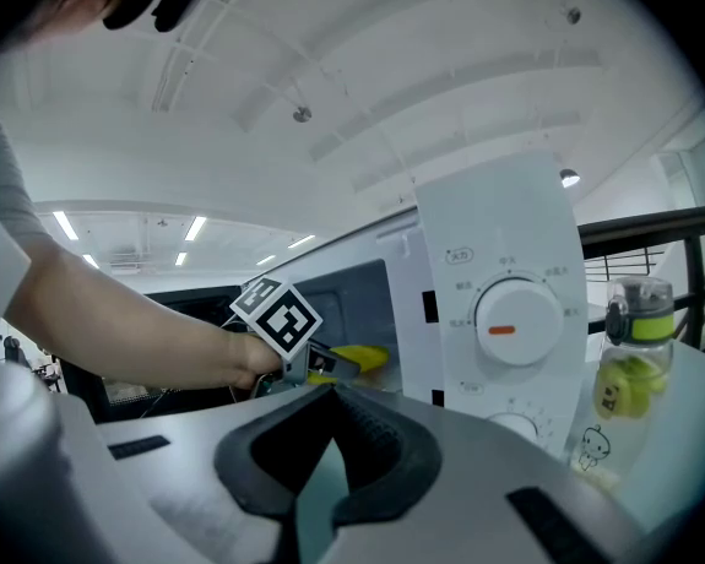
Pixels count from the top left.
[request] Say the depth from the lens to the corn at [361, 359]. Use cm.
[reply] Its depth is about 29cm.
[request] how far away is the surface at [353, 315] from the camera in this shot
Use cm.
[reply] Looks like 51cm.
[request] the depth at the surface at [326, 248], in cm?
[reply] About 18cm from the camera.
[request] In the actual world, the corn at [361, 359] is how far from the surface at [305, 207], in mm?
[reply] Close to 3128mm.
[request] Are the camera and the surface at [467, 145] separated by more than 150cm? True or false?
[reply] true
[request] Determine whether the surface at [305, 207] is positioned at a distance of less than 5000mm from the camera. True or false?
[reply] true
